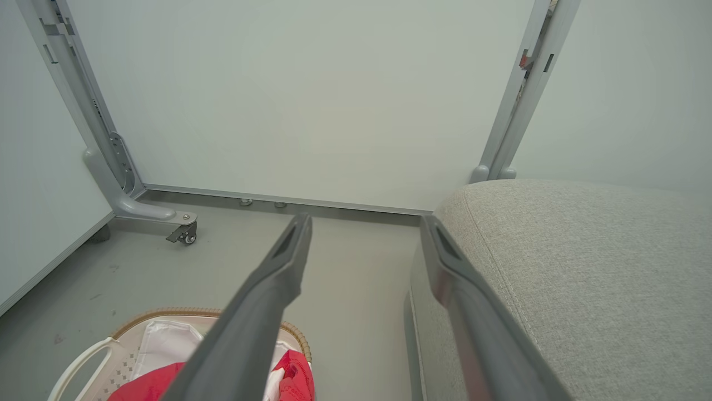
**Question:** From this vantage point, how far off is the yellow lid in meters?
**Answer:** Not in view.

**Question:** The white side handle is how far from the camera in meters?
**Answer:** 0.325

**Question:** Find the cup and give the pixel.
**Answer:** Cup not visible.

